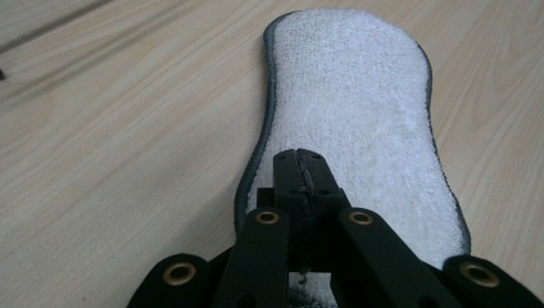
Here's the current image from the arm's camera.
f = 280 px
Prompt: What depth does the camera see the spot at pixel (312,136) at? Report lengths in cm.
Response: Roughly 12.2 cm.

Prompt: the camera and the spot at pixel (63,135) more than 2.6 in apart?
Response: Yes.

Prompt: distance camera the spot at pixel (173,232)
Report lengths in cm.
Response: Roughly 11.7 cm.

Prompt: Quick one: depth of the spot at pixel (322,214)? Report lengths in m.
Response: Roughly 0.077 m.

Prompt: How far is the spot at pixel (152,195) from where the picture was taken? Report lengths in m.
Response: Roughly 0.122 m.

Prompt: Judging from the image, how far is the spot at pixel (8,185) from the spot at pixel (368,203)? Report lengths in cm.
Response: Roughly 14.7 cm.

